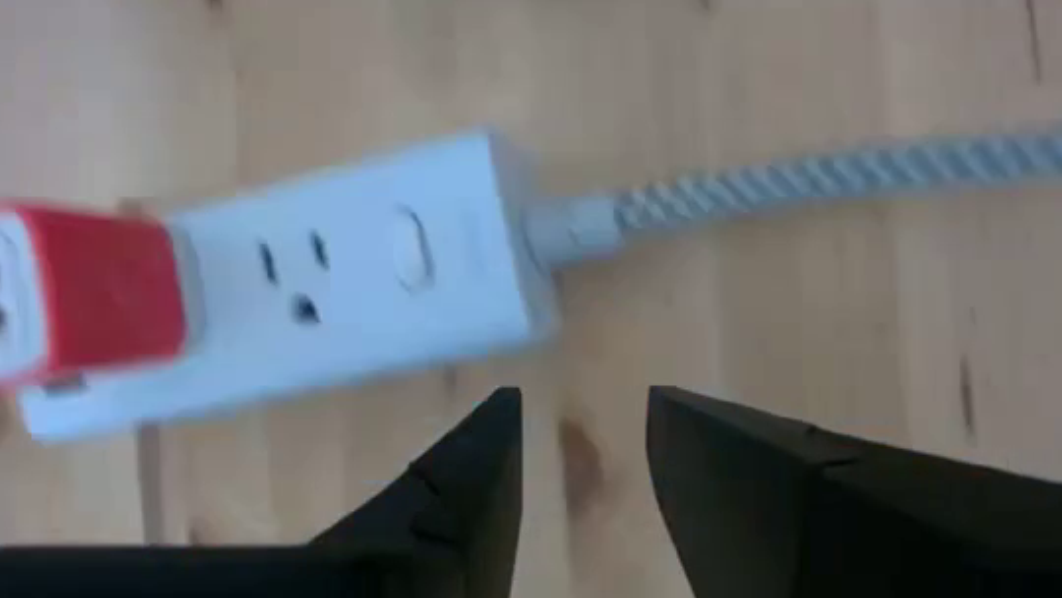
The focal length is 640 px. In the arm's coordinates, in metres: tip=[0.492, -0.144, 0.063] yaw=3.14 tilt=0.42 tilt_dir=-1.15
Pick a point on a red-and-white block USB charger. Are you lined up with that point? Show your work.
Red-and-white block USB charger: pixel (40, 299)
Going straight down, the gripper lands at: (604, 377)
Error right in the image ~ -0.090 m
Error up in the image ~ 0.019 m
Image right, in the arm's axes = (cos(yaw), sin(yaw)) = (cos(3.14), sin(3.14)) = (-1.000, 0.002)
Image up, in the arm's axes = (-sin(yaw), cos(yaw)) = (-0.002, -1.000)
Move = error right * image right + error up * image up = -0.090 * (-1.000, 0.002) + 0.019 * (-0.002, -1.000) = (0.090, -0.019) m
Goal = tip + move = (0.492, -0.144) + (0.090, -0.019) = (0.582, -0.163) m
Length of the move = sqrt(0.090**2 + (-0.019)**2) = 0.092 m
Lined up (within 0.02 m)? 0.092 >= 0.02, so no
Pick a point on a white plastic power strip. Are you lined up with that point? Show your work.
White plastic power strip: pixel (353, 268)
Going straight down, the gripper lands at: (604, 377)
Error right in the image ~ -0.052 m
Error up in the image ~ 0.026 m
Image right, in the arm's axes = (cos(yaw), sin(yaw)) = (cos(3.14), sin(3.14)) = (-1.000, 0.002)
Image up, in the arm's axes = (-sin(yaw), cos(yaw)) = (-0.002, -1.000)
Move = error right * image right + error up * image up = -0.052 * (-1.000, 0.002) + 0.026 * (-0.002, -1.000) = (0.052, -0.026) m
Goal = tip + move = (0.492, -0.144) + (0.052, -0.026) = (0.544, -0.170) m
Length of the move = sqrt(0.052**2 + (-0.026)**2) = 0.058 m
Lined up (within 0.02 m)? 0.058 >= 0.02, so no
